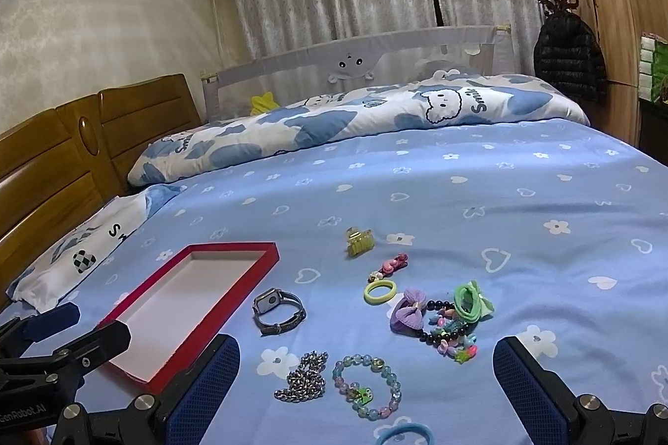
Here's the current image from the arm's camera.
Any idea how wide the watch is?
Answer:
Approximately 0.060 metres
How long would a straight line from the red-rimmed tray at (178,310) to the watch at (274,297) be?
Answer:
Approximately 0.164 metres
